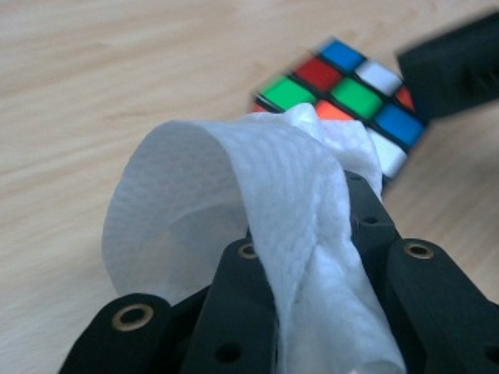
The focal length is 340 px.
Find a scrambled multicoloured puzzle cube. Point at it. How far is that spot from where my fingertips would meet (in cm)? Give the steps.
Where the fingertips would meet: pixel (312, 209), depth ≈ 11.4 cm
Scrambled multicoloured puzzle cube: pixel (353, 89), depth ≈ 13.0 cm
Forward = object depth - fingertip depth = 13.0 - 11.4 = 1.6 cm
Right of the fingertips ≈ 1.7 cm
Down from the fingertips ≈ -4.5 cm
Distance = sqrt(forward^2 + right^2 + down^2) = sqrt(1.6^2 + 1.7^2 + (-4.5)^2) = 5.1 cm
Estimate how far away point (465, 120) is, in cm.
22.3
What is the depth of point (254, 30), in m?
0.238
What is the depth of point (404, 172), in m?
0.187
